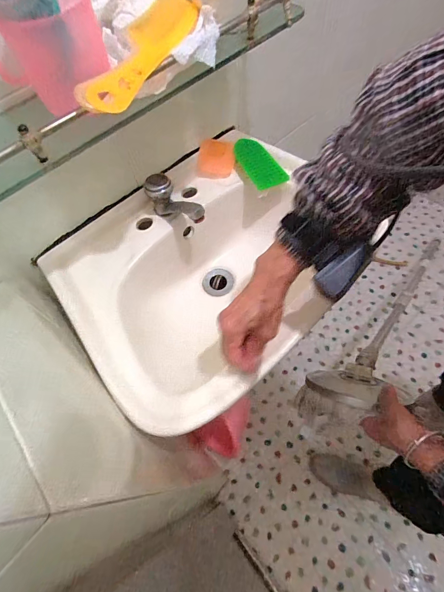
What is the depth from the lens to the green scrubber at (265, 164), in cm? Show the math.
Edges: (236, 140), (277, 186)
Actual size parallel to the image plane ~ 10.9 cm
Size in pixels = sqrt((277 - 236)**2 + (186 - 140)**2) = 62 px
Focal length ~ 310 px
Depth = focal length * actual size / size in pixels = 310 * 10.9 / 62 = 54.5 cm
